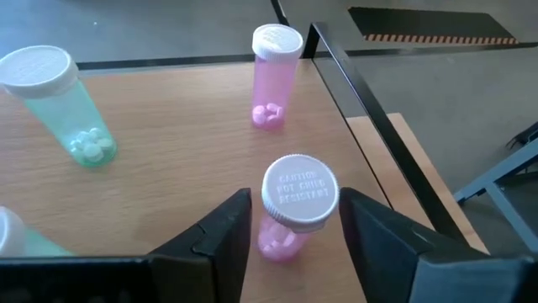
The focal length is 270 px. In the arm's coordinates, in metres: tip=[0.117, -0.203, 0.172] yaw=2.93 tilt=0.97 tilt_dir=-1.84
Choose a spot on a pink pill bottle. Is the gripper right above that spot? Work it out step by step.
Pink pill bottle: pixel (294, 204)
Going straight down, the gripper lands at: (300, 198)
Error right in the image ≈ -0.005 m
Error up in the image ≈ -0.010 m
Image right, in the arm's axes = (cos(yaw), sin(yaw)) = (cos(2.93), sin(2.93)) = (-0.978, 0.210)
Image up, in the arm's axes = (-sin(yaw), cos(yaw)) = (-0.210, -0.978)
Move = error right × image right + error up × image up = -0.005 × (-0.978, 0.210) + (-0.010) × (-0.210, -0.978) = (0.007, 0.009) m
New position = tip + move = (0.117, -0.203) + (0.007, 0.009) = (0.124, -0.194) m
Length of the move = √(0.007² + 0.009²) = 0.011 m
Lined up (within 0.02 m)? 0.011 < 0.02, so yes
